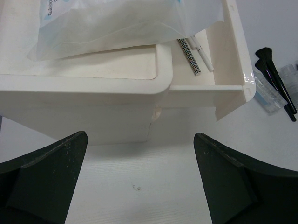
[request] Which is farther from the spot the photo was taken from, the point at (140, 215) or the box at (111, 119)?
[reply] point at (140, 215)
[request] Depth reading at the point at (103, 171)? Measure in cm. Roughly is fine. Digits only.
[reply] 37
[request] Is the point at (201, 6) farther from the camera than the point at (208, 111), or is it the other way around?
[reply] point at (208, 111)
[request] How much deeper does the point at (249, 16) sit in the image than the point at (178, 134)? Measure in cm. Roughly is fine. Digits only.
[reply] 12
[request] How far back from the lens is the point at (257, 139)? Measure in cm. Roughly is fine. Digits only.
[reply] 41
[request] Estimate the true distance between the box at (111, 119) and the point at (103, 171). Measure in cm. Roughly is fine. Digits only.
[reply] 19
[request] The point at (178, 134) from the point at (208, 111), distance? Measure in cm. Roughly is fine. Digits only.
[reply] 9
